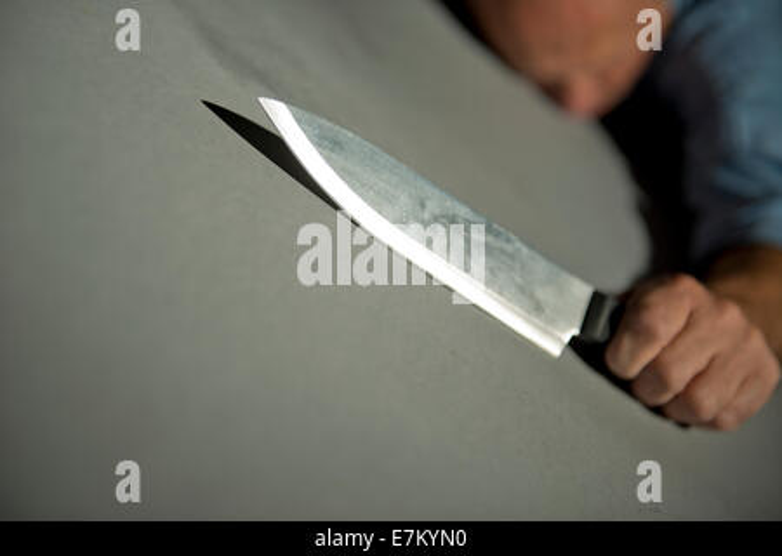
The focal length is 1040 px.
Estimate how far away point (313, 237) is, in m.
0.518
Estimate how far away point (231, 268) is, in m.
0.500
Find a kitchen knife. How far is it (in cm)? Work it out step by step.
Position in the image: (426, 205)
Opposite edges: (259, 98), (603, 341)
Apparent size = √((603 − 259)² + (341 − 98)²) = 421 px
Real size ≈ 21.0 cm
Depth = focal length × real size ÷ apparent size = 1040 × 21.0 ÷ 421 = 51.9 cm
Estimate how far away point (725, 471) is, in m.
0.587
